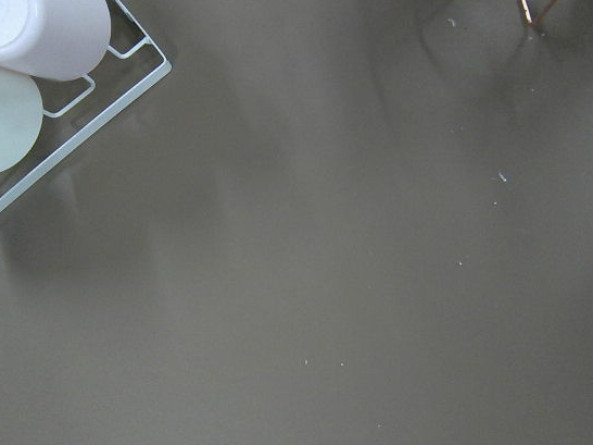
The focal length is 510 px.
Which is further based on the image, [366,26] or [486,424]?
[366,26]

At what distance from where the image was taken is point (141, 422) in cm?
37.9

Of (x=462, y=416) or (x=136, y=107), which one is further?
(x=136, y=107)

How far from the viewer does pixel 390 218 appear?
38.3 centimetres

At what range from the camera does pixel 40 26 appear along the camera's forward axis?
0.26 metres

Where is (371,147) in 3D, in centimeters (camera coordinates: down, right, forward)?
(-5.7, 5.8, 39.0)

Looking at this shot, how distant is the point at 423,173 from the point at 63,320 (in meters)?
0.30

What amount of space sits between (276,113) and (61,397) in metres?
0.28

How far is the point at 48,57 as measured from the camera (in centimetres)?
28.5

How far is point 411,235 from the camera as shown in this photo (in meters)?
0.38

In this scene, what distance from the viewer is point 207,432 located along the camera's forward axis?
37.5 cm

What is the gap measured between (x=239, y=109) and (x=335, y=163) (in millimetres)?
87

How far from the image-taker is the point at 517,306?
1.212ft

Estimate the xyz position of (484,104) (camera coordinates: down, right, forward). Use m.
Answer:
(-0.089, 0.143, 0.388)

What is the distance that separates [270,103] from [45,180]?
19.2 centimetres

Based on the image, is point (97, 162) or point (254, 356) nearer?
point (254, 356)

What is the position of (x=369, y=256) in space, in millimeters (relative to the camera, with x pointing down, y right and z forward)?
(25, 55, 381)

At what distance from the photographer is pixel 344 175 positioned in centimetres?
38.9

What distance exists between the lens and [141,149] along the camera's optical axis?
40.3cm

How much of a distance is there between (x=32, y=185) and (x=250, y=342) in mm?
217

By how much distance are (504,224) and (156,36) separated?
1.014 ft
